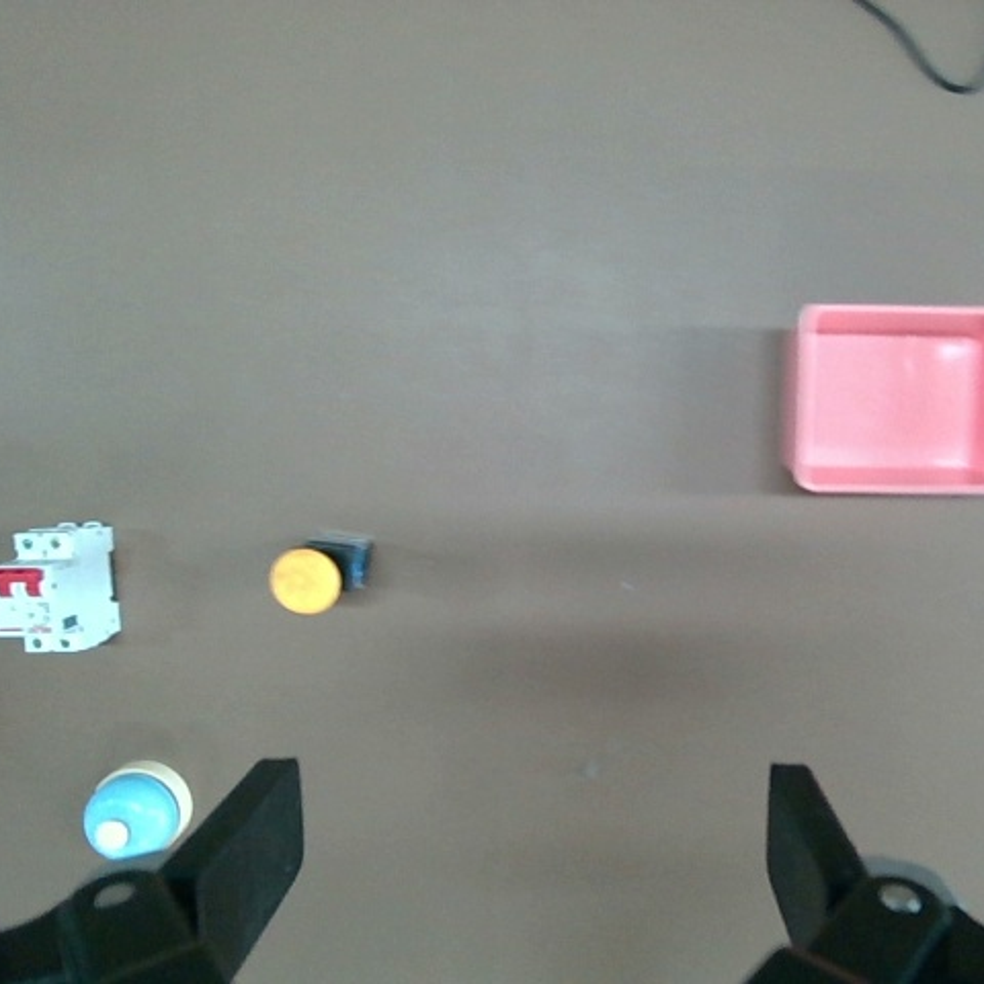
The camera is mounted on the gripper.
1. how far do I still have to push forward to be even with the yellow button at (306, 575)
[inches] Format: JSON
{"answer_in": 11.6}
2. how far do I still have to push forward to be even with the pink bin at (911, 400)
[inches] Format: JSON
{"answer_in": 15.0}
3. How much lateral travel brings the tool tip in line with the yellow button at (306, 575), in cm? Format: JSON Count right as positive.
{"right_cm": -15.4}
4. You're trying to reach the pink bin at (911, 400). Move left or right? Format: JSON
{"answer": "right"}
